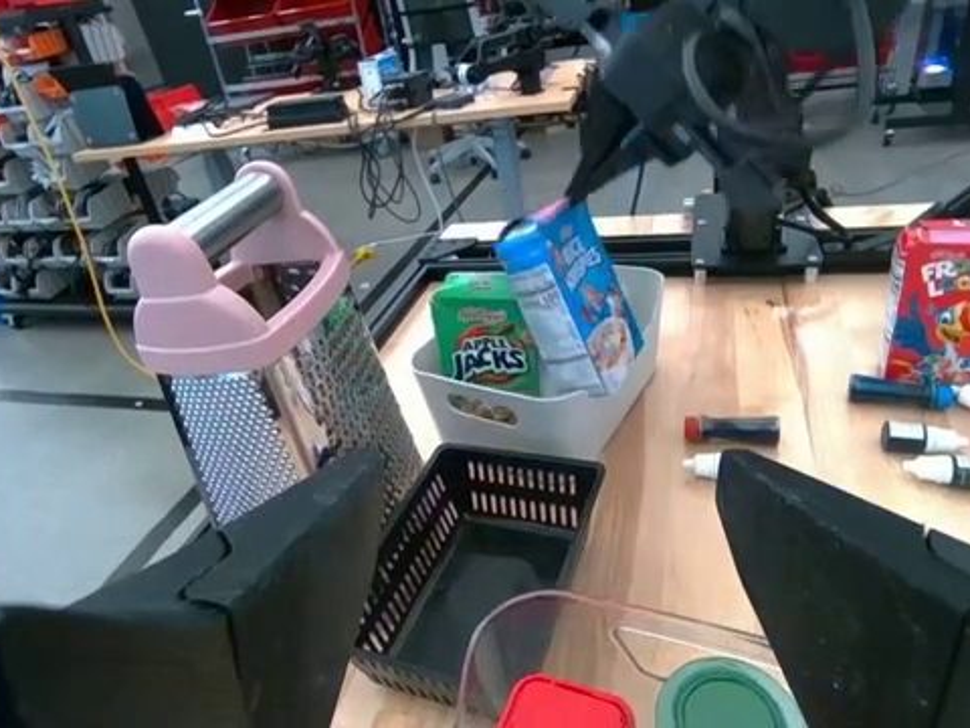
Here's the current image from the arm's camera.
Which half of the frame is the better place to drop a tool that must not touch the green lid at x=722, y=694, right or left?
left
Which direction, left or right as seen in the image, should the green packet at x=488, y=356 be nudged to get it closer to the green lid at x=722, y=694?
right
